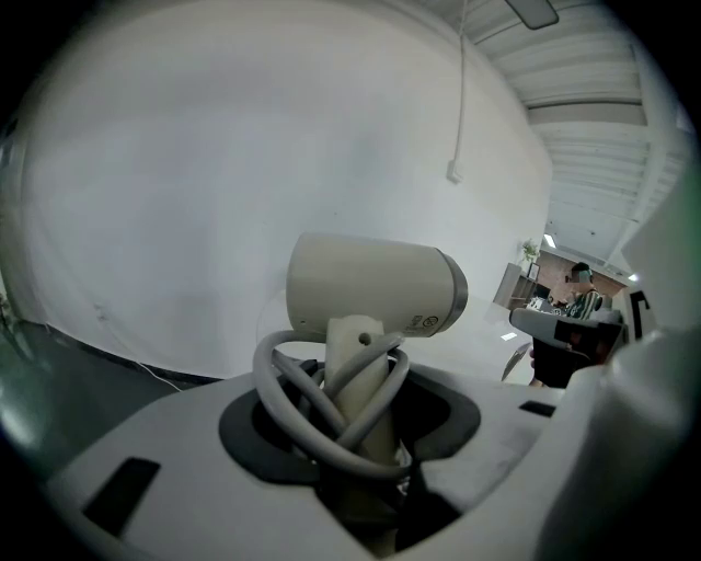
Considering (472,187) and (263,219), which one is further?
(472,187)

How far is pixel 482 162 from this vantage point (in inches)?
26.45

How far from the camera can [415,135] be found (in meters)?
0.54

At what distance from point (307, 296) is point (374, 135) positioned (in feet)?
2.26

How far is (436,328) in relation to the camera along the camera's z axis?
4.73 inches

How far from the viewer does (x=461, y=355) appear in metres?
0.62

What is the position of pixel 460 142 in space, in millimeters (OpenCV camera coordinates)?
(553, -690, 597)

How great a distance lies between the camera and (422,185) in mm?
633

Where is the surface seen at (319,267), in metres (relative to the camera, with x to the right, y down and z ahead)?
(-0.021, -0.008, 0.108)

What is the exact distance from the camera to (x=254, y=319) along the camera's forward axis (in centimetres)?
62.9

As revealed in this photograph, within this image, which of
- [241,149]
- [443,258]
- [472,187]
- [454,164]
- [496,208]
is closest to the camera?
[443,258]

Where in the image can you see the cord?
[287,385]

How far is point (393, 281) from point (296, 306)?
0.07 metres

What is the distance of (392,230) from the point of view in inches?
26.47

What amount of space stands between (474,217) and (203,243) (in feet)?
4.26

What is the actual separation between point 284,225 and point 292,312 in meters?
0.52

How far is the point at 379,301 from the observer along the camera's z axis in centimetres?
10.8

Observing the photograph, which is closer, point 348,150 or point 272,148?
point 272,148
